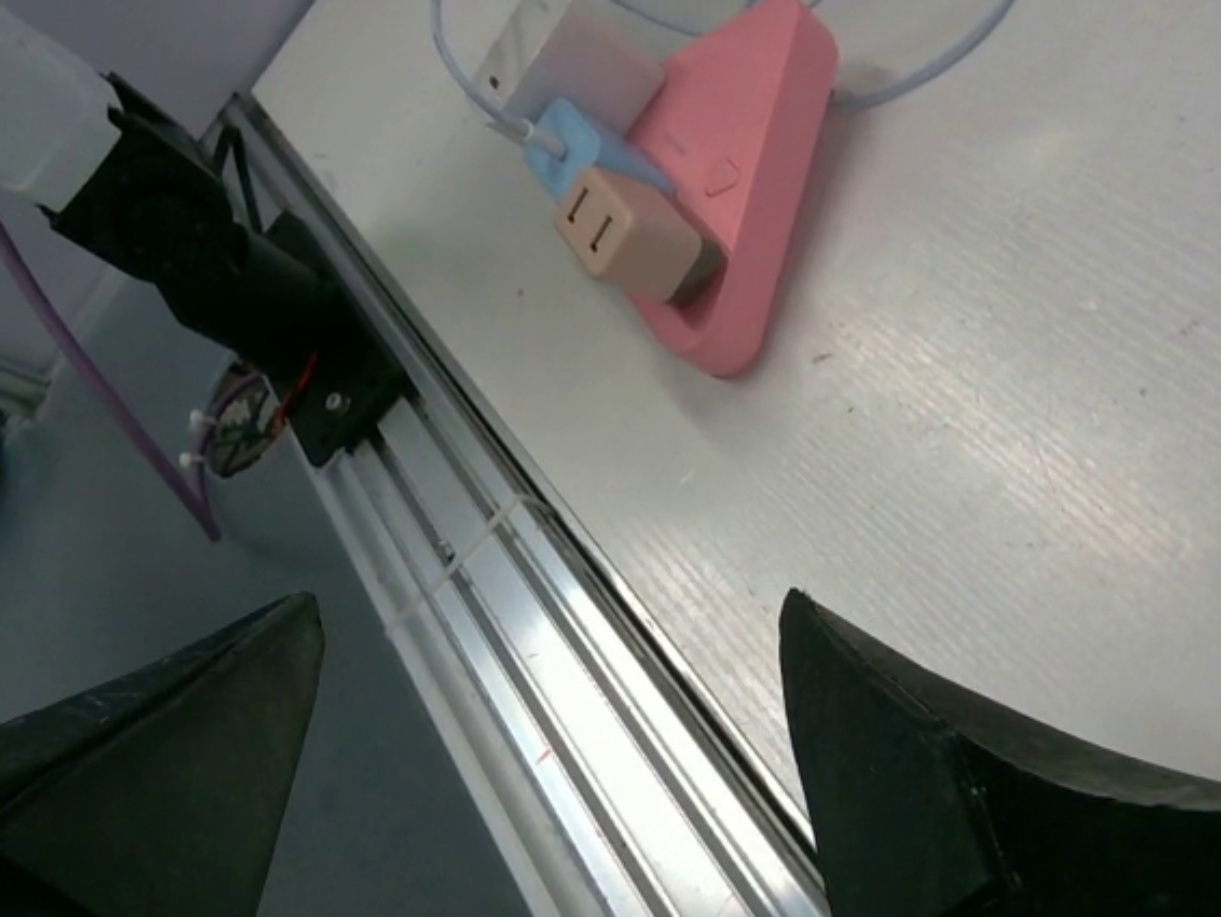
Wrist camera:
Can you estimate how wide the beige plug actually is? [cm] -> 5.7 cm
What's the z-distance of the pink charger from the camera? [cm] -> 30.7 cm
